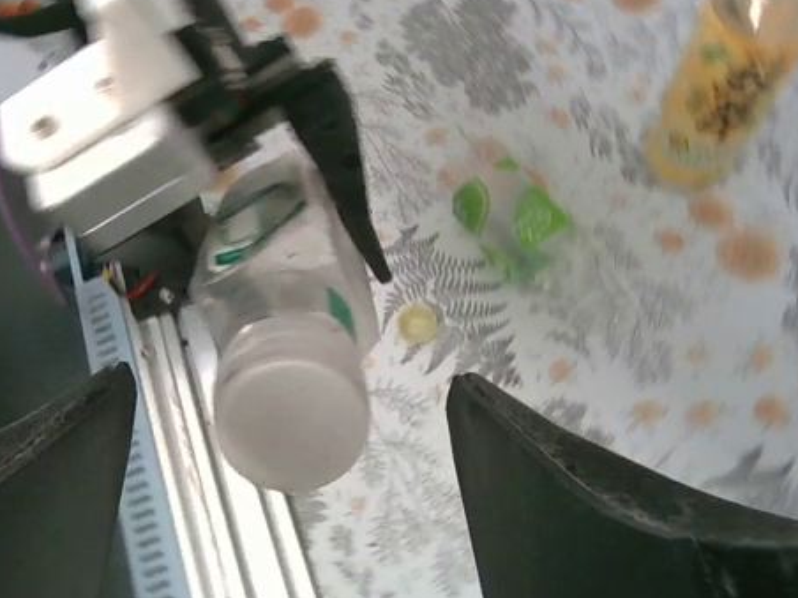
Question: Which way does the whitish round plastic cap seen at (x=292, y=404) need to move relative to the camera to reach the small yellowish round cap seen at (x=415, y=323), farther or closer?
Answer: farther

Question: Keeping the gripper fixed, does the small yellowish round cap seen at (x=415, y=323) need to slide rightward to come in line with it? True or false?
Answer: false

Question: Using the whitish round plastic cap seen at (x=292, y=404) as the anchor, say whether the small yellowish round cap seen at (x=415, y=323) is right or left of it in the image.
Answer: right

